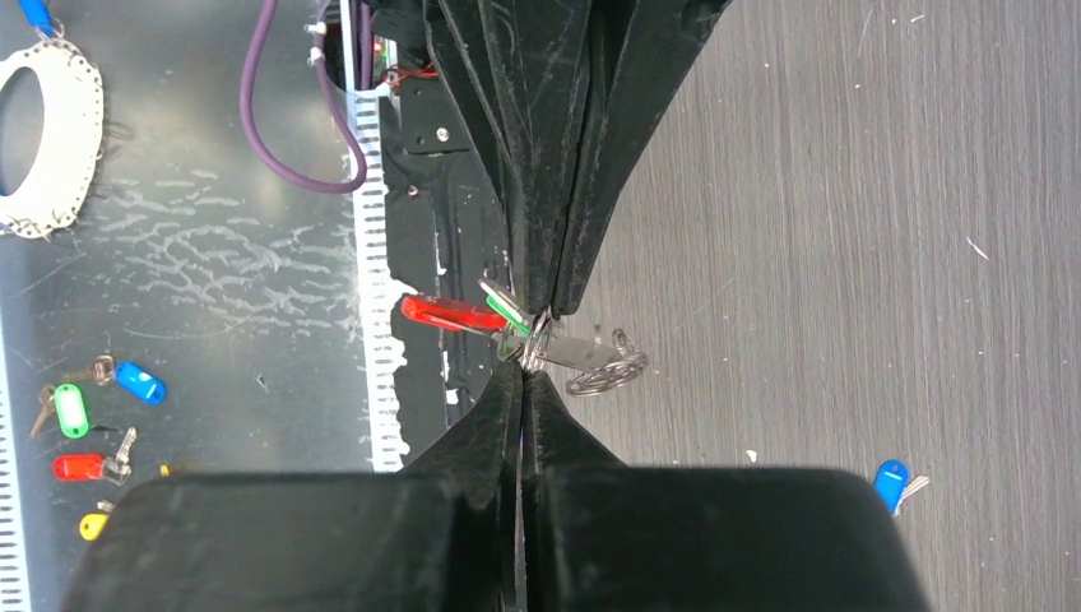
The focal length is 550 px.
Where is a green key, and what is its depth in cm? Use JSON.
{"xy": [69, 404], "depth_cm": 48.5}
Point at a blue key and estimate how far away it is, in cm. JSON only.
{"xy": [137, 379], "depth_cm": 47.7}
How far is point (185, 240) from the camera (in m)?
0.474
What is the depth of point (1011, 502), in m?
0.441
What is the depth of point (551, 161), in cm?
10.6
